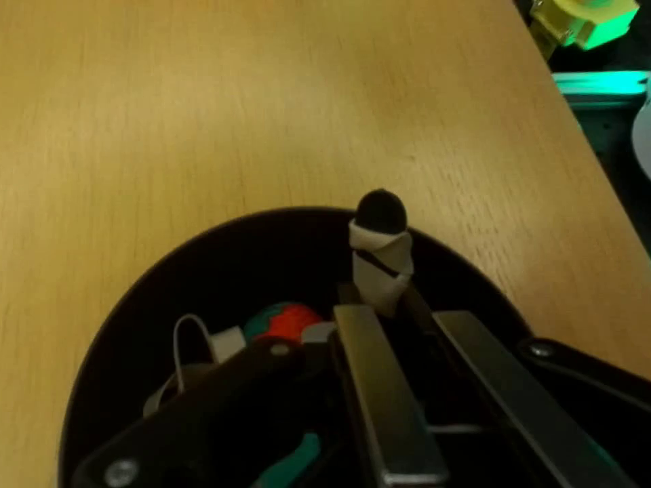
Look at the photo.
**Please estimate how far the dark bowl at (230, 270) lies from the red-and-green ball at (291, 320).**
The straight-line distance between the dark bowl at (230, 270) and the red-and-green ball at (291, 320) is 3.5cm.

**Which is farther from the spot the photo was taken from, the dark bowl at (230, 270) or point (540, 317)?**
Between the dark bowl at (230, 270) and point (540, 317), the greater distance from the camera belongs to point (540, 317).

**I'd like the distance from the camera to the red-and-green ball at (291, 320).**
The camera sees the red-and-green ball at (291, 320) at a depth of 20.7cm.

**Is it point (563, 92) or point (209, 347) that's farther from the camera?**
As for point (563, 92) and point (209, 347), the farther away is point (563, 92).

**Tell me the distance from the camera to point (155, 189).**
The image puts point (155, 189) at a depth of 28.3cm.

**Is point (104, 334) set back farther from the camera than point (285, 69)?**
no

**At what distance from the camera does point (112, 299) appear?**
In camera coordinates, point (112, 299) has a depth of 25.4cm.

**how far between point (112, 299) and point (155, 189)**
The real-world distance between point (112, 299) and point (155, 189) is approximately 6.9cm.

